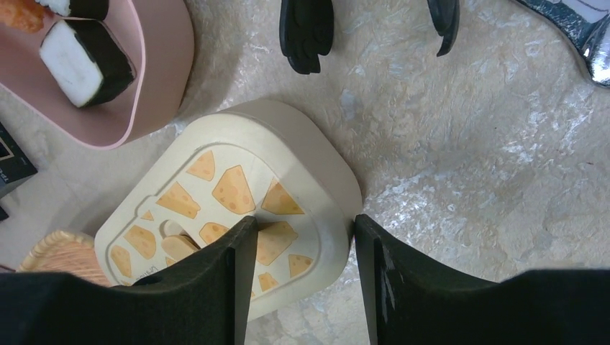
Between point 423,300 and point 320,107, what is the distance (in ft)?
0.413

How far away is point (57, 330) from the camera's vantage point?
0.034 meters

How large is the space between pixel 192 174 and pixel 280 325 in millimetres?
163

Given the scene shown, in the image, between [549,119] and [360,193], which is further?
[360,193]

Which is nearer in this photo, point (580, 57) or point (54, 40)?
point (580, 57)

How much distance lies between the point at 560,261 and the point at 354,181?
11.4 centimetres

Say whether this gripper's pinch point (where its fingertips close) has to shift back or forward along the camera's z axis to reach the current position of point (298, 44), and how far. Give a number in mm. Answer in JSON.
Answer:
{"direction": "back", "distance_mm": 22}

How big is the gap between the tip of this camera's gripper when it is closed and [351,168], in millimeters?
49

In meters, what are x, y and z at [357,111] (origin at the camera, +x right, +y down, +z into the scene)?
(0.024, -0.034, 0.163)

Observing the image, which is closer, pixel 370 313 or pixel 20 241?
pixel 370 313

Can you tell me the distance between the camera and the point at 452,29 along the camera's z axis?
104 millimetres

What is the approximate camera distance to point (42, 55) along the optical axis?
0.182m

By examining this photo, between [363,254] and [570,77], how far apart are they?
112 mm

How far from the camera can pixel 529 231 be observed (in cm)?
15.8

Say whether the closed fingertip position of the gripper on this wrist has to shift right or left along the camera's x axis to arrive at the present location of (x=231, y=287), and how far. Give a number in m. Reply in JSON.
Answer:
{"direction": "left", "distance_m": 0.022}

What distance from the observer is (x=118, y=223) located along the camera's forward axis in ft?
0.621

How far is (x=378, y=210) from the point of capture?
182 mm

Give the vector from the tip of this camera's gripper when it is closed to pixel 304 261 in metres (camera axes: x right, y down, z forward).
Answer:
(-0.001, 0.014, 0.001)

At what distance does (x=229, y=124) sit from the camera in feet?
0.438

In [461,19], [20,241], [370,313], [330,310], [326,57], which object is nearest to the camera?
[370,313]

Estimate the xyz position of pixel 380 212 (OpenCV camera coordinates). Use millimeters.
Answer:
(41, 21, 182)

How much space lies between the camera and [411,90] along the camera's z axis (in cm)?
15.0

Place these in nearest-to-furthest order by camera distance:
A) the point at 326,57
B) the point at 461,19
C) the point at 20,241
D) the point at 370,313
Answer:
the point at 370,313 → the point at 461,19 → the point at 326,57 → the point at 20,241

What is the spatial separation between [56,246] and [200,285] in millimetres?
277

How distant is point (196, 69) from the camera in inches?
7.25

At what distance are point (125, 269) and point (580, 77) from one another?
10.60 inches

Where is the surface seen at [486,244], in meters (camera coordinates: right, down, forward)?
(0.096, 0.037, 0.169)
